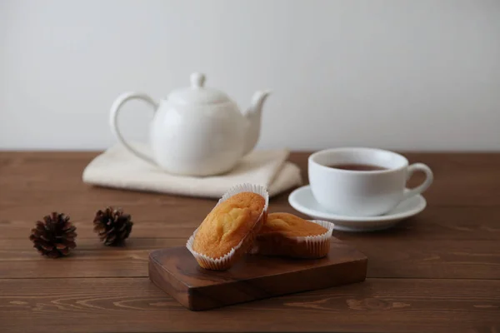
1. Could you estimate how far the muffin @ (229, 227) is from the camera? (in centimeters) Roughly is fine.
roughly 94 cm
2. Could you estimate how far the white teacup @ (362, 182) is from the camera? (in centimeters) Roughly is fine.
roughly 108 cm
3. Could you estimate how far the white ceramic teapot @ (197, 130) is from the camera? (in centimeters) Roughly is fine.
roughly 125 cm
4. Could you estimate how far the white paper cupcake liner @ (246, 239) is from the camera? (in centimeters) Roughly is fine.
roughly 94 cm
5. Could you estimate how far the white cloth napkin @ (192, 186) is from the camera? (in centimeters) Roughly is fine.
roughly 123 cm
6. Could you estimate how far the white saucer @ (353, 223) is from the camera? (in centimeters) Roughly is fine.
roughly 108 cm
